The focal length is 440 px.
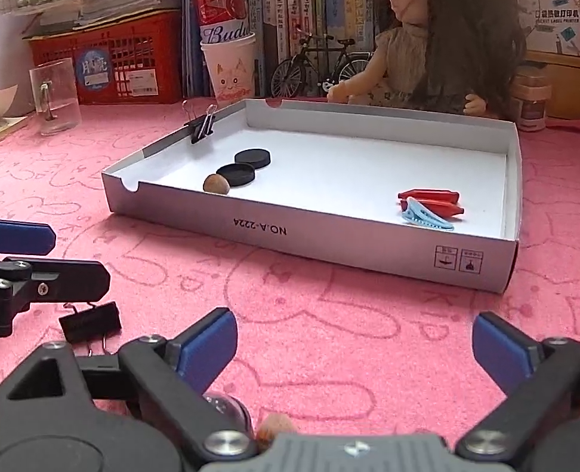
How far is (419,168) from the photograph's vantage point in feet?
1.242

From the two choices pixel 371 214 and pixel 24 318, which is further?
pixel 371 214

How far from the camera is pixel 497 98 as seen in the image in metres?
0.416

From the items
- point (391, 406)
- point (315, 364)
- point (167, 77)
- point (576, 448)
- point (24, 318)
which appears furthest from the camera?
point (167, 77)

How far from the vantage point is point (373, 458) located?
0.177 feet

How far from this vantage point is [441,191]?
31.6 cm

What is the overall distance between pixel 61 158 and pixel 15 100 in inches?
16.49

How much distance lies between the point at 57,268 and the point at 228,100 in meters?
0.466

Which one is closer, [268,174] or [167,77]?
[268,174]

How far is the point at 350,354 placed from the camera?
207 millimetres

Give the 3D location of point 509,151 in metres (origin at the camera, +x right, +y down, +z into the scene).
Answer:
(0.203, -0.078, 0.372)

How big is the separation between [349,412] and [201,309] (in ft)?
0.335

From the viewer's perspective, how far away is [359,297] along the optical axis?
0.794 ft

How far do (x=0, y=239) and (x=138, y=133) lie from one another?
1.163 ft

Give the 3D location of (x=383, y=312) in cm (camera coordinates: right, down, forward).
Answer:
(4.9, 4.1, 23.0)

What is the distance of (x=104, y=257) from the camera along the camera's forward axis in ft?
0.963

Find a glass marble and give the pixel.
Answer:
(232, 409)

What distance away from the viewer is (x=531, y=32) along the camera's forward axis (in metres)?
0.450
